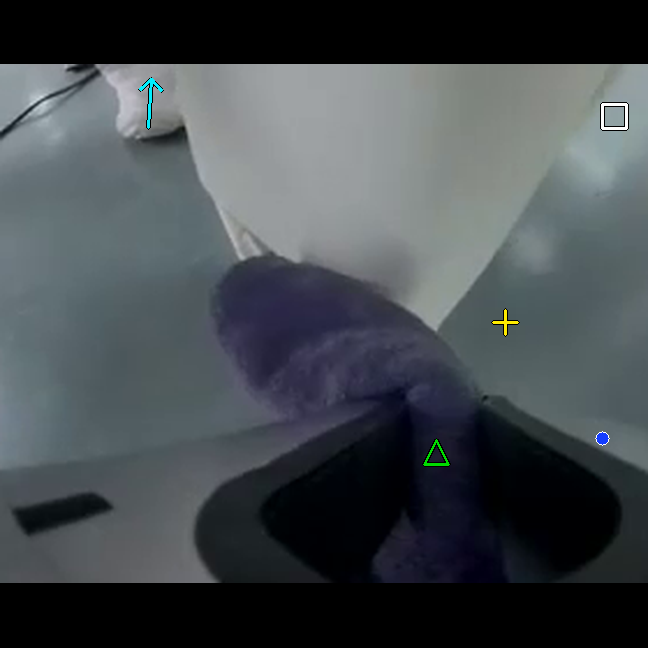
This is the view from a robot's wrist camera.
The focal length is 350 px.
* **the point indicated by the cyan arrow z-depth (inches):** 12.7
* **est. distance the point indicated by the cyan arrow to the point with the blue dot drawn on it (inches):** 21.8
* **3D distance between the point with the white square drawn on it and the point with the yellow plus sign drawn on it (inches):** 28.1
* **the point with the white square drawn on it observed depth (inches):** 20.3
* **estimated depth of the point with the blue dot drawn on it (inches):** 9.0
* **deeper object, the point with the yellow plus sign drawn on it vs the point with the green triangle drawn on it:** point with the yellow plus sign drawn on it
